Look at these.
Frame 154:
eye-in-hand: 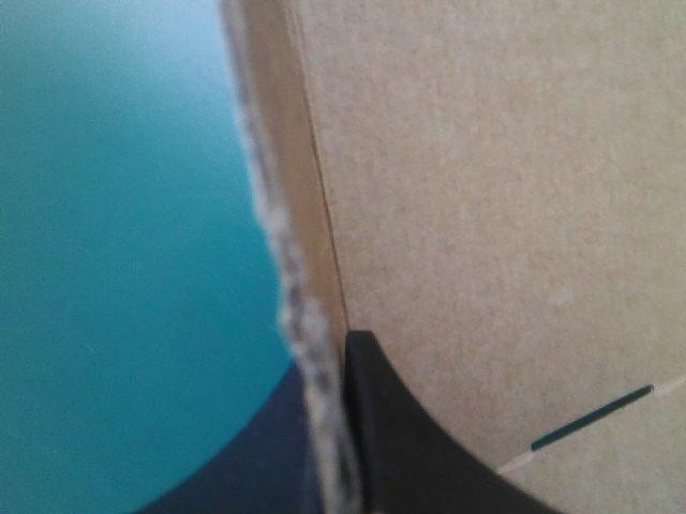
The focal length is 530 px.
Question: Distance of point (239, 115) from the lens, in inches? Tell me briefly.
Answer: Judging by eye, point (239, 115) is 12.6 inches from the camera.

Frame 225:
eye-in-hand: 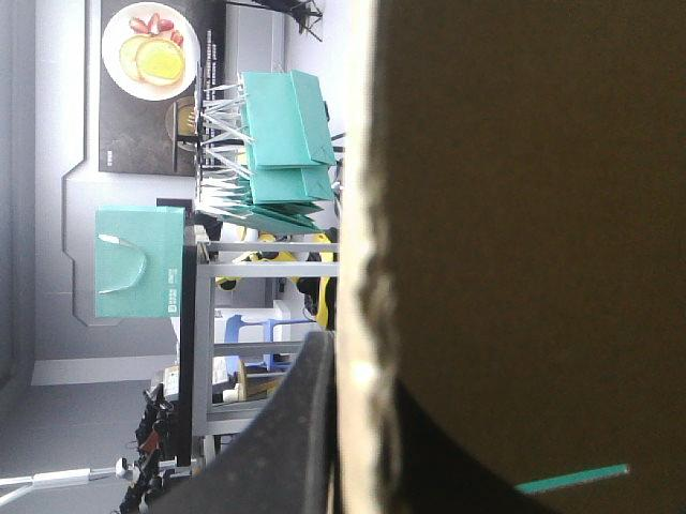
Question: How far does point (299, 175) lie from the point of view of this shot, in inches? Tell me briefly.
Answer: The range from the camera to point (299, 175) is 79.5 inches.

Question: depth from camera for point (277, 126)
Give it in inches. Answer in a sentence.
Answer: Seen from the camera, point (277, 126) lies at a depth of 79.9 inches.

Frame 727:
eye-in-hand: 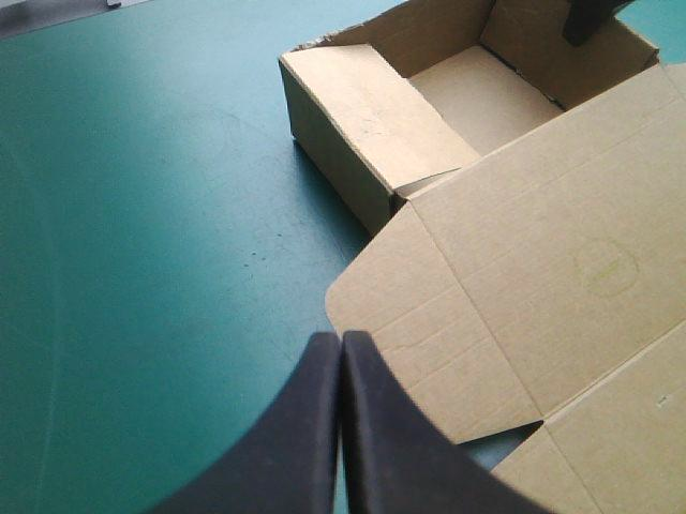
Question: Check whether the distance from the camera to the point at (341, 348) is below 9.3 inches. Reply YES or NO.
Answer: YES

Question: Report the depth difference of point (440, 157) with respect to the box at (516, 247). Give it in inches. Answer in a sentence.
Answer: From the camera, point (440, 157) is more distant than the box at (516, 247) by 2.1 inches.

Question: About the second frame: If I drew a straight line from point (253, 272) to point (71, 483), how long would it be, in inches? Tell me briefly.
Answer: Going straight from point (253, 272) to point (71, 483) covers 42.2 inches.

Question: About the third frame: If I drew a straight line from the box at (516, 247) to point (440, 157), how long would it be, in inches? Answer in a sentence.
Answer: Taking depth into account, the box at (516, 247) and point (440, 157) are 3.6 inches apart.

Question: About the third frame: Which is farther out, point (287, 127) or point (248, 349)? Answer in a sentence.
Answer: Between point (248, 349) and point (287, 127), the one that lies farther from the camera is point (287, 127).

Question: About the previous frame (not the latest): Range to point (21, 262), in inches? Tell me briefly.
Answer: In camera coordinates, point (21, 262) has a depth of 201.7 inches.

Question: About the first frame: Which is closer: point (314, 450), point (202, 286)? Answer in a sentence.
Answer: The nearer to the camera, of point (314, 450) and point (202, 286), is point (314, 450).

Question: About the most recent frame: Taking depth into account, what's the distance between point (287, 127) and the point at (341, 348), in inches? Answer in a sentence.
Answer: Going straight from point (287, 127) to the point at (341, 348) covers 18.3 inches.

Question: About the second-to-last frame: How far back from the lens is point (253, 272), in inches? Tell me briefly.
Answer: The camera sees point (253, 272) at a depth of 72.2 inches.

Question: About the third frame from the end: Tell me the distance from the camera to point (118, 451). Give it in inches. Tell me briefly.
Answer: Point (118, 451) is at a depth of 13.5 inches.

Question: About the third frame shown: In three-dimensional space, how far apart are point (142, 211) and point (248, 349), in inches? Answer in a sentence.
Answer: Measured in 3D, the distance from point (142, 211) to point (248, 349) is 6.9 inches.

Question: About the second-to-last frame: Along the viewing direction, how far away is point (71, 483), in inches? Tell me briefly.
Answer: The camera sees point (71, 483) at a depth of 78.4 inches.

